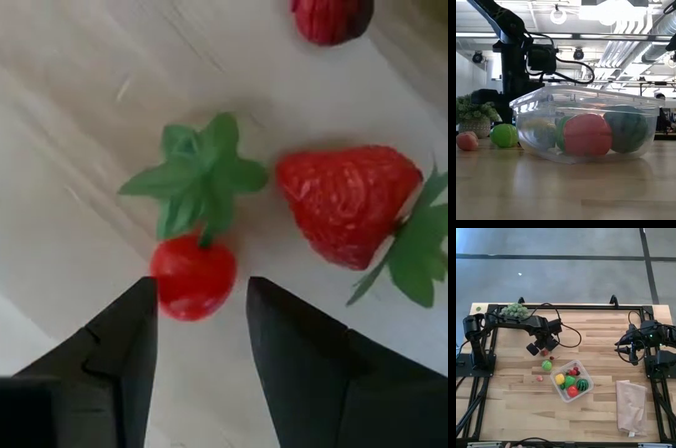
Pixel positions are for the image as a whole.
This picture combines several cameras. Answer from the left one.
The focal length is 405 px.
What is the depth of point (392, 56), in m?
0.11
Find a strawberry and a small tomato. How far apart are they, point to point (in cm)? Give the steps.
Strawberry: at (351, 203), depth ≈ 9.5 cm
Small tomato: at (193, 276), depth ≈ 11.2 cm
Offset across the image ≈ 4.1 cm
Depth offset = 11.2 − 9.5 = 1.7 cm
Total distance = √(offset across the image² + depth offset²) = √(4.1² + 1.7²) = 4.4 cm
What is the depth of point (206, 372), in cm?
14.6
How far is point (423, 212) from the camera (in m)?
0.10
